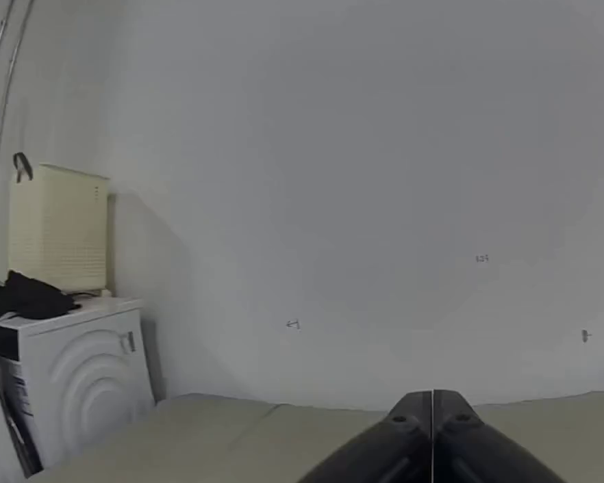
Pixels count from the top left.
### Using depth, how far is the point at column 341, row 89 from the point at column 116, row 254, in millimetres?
1159 millimetres

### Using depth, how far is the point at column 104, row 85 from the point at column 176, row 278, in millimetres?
1036 millimetres

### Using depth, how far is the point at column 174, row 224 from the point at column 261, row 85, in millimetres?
619 millimetres

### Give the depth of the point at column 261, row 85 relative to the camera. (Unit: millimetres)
1399 millimetres

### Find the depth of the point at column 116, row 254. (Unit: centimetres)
163.5 centimetres

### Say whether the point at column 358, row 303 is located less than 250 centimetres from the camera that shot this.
yes

